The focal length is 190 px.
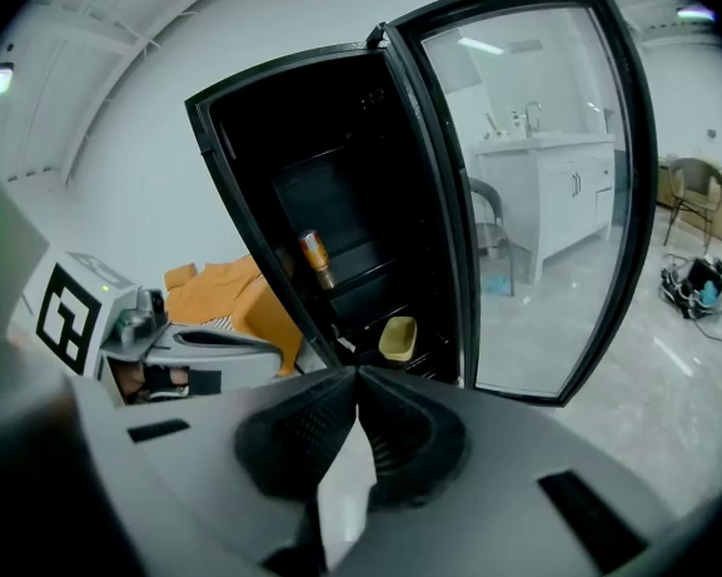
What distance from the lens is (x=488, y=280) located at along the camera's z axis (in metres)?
1.04

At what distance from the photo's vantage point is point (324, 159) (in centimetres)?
49.1

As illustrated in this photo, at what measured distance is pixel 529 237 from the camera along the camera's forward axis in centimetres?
83.9

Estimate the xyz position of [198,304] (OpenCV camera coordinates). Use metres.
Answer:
(-1.183, 0.138, 1.122)

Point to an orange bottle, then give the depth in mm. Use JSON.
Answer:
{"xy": [314, 258], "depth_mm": 532}

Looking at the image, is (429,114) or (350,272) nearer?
(429,114)

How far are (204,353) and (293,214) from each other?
530 millimetres

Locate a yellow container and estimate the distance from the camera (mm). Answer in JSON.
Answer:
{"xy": [398, 337], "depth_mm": 660}

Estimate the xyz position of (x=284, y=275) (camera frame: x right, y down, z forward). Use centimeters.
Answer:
(-13.1, -2.0, 30.9)

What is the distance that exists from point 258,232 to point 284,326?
75.0 centimetres

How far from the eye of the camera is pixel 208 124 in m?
0.17

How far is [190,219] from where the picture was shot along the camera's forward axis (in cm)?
101.4

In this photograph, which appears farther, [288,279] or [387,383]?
[288,279]

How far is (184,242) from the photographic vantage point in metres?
1.09

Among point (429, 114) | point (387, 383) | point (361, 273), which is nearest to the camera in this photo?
point (387, 383)

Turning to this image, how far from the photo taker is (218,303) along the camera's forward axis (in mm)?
1081

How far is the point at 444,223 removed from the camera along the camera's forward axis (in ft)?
1.11

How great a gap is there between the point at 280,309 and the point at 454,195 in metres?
0.91

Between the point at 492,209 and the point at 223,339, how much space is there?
1234 millimetres
